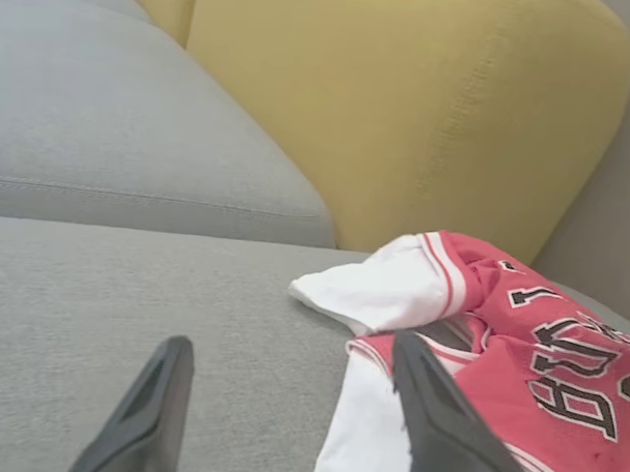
The straight-line distance between point (182, 95) and the jersey at (620, 430) is 70.6cm.
The z-distance from the camera to the jersey at (620, 430) is 30.8cm.
Relative to the camera, point (170, 332) sits at a depth of 27.0cm.
The scene depth at point (164, 292) is 30.5cm.
The camera is separated from point (325, 341) by 31.4cm.
